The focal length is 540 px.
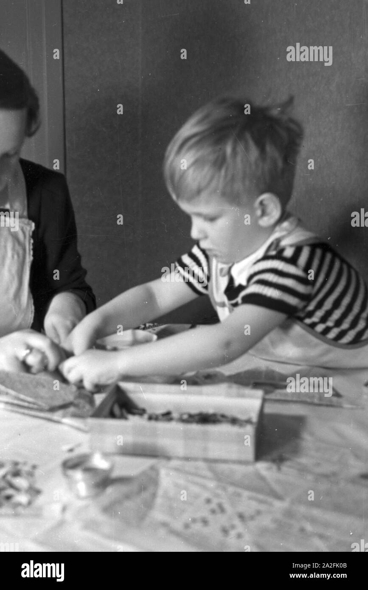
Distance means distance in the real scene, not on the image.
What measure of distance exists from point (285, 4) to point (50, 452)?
588 millimetres

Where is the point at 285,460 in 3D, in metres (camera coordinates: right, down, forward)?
(0.11, 0.18, 0.58)

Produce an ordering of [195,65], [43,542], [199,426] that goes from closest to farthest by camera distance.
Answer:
[43,542], [199,426], [195,65]

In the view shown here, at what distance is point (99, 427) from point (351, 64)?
516 millimetres

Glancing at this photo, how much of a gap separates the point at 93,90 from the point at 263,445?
1.64 ft

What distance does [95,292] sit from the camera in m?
0.77

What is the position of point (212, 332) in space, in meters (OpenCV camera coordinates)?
(0.04, 0.05, 0.73)

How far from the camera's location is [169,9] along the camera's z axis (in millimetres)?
688

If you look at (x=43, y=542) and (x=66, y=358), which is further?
(x=66, y=358)

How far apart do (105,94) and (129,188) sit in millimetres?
127

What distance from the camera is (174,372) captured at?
2.38 ft

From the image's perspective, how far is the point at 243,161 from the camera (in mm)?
663

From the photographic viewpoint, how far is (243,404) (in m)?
0.62

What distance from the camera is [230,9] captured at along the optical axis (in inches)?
26.3

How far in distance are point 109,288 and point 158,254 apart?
89mm

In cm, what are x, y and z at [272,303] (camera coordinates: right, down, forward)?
(12, 1, 71)

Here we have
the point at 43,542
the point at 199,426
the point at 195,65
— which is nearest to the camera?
the point at 43,542

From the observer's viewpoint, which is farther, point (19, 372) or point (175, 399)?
point (19, 372)

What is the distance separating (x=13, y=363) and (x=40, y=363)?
0.04 metres

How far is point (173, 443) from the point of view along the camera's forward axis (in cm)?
58

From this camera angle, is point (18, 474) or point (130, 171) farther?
point (130, 171)

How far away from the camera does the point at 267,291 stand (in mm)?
702

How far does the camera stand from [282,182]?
26.4 inches
